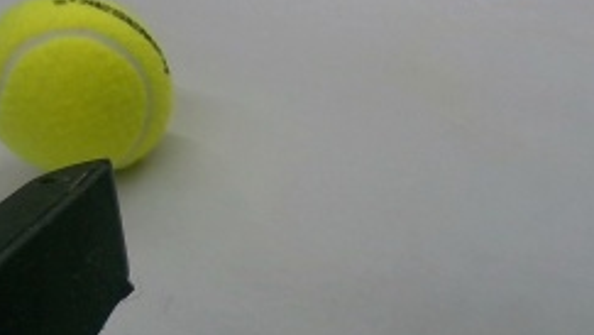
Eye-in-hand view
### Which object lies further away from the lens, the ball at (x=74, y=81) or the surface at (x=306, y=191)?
surface at (x=306, y=191)

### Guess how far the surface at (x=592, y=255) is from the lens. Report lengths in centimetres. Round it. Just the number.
17

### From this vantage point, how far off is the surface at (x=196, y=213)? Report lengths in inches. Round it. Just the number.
8

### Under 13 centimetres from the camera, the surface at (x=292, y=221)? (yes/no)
No

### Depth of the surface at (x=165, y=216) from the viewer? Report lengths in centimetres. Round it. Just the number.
20

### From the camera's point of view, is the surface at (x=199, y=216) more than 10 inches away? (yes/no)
No

